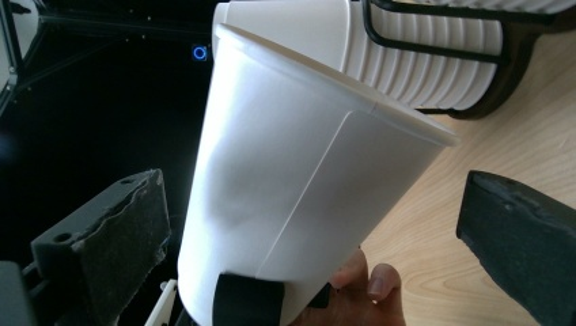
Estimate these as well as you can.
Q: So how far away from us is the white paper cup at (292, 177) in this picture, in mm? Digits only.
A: 73
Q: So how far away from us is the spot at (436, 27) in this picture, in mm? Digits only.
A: 228
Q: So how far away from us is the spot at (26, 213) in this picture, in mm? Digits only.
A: 1341
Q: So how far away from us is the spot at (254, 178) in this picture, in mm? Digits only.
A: 76
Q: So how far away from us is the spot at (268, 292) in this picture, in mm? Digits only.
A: 85
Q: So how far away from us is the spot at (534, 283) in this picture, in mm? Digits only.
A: 67
